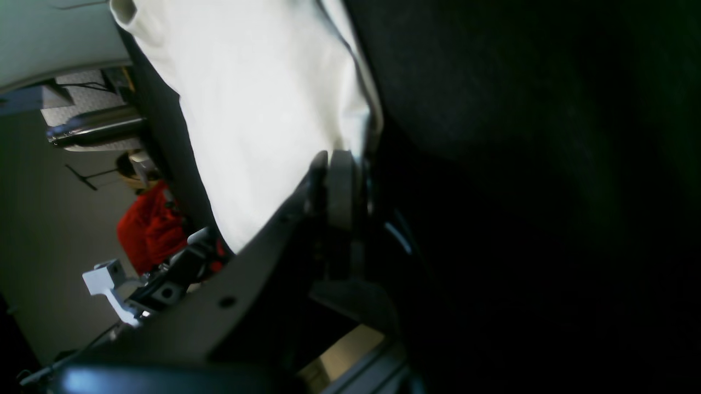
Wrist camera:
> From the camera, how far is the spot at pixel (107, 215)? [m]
2.711 m.
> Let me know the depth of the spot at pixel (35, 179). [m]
2.499 m.
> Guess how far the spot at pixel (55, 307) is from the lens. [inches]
101.3 in.
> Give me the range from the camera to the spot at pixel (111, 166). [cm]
271.6 cm.
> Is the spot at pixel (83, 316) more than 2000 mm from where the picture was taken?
Yes.
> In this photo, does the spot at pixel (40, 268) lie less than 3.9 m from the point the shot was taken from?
Yes.
